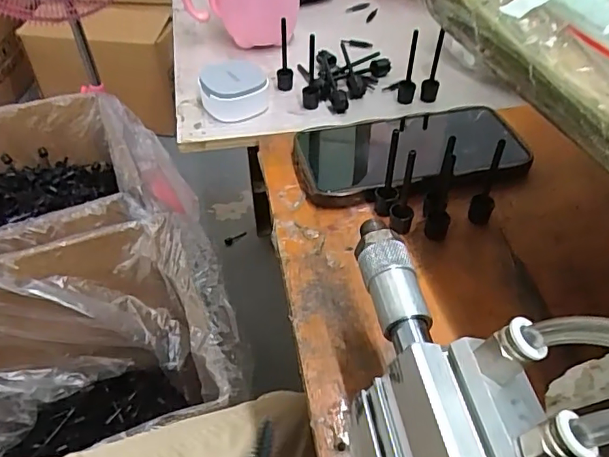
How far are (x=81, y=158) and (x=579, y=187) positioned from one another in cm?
91.7

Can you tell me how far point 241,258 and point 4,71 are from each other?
104.9cm

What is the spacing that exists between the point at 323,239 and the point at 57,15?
84.5 centimetres

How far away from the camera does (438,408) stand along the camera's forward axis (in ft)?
0.54

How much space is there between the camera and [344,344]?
0.943ft

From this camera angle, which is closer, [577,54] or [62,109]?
[577,54]

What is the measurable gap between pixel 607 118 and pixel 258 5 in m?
0.39

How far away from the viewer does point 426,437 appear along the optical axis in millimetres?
167

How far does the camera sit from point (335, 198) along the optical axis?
1.167 feet

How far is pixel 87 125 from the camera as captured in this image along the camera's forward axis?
0.98m

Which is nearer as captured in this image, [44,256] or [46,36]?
[44,256]

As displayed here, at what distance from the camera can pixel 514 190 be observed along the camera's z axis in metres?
0.37

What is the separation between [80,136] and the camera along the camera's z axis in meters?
1.00

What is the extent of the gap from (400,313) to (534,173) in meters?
0.22

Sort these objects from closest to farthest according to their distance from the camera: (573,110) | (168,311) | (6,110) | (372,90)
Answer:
(573,110) < (372,90) < (168,311) < (6,110)

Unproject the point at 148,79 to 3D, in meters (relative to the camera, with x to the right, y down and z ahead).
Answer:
(-0.408, -0.390, 1.366)

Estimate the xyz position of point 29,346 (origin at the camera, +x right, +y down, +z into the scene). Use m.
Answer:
(-0.397, 0.170, 0.755)

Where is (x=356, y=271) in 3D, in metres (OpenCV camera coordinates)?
(0.032, 0.026, 0.321)

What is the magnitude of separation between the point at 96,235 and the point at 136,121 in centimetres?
38.1

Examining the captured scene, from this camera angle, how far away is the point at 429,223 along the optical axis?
0.34 meters

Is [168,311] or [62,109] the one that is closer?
[168,311]

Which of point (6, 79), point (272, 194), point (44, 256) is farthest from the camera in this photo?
point (6, 79)

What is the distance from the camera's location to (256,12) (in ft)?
1.68
